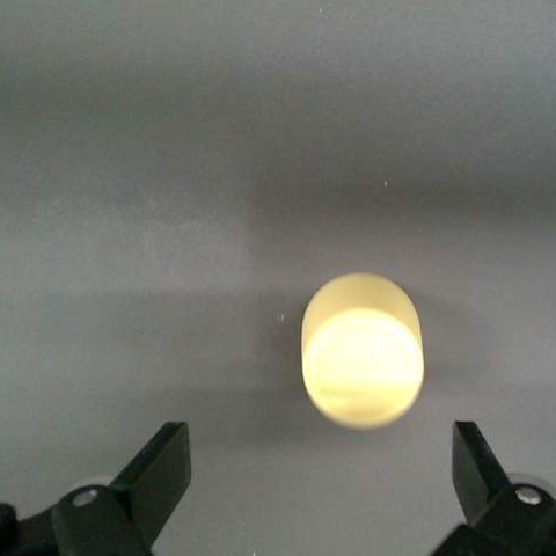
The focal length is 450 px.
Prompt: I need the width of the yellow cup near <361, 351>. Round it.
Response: The yellow cup near <361, 351>: about 6 centimeters.

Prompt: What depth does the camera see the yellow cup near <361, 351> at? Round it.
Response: Roughly 20 centimeters.

